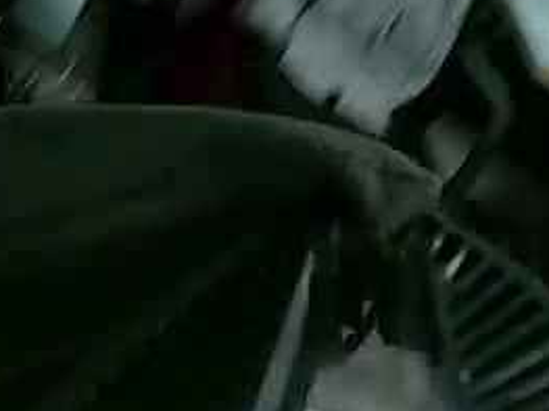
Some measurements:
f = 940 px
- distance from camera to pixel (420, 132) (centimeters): 192.8
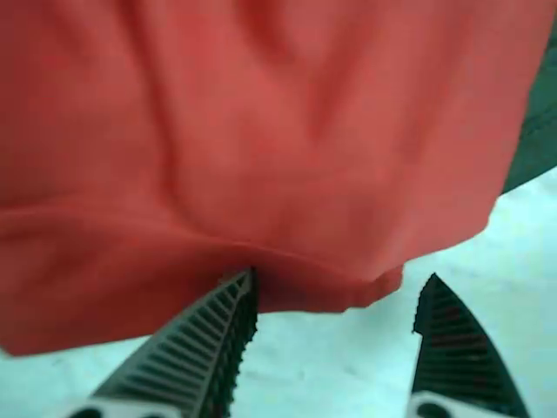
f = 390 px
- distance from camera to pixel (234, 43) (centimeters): 11.8
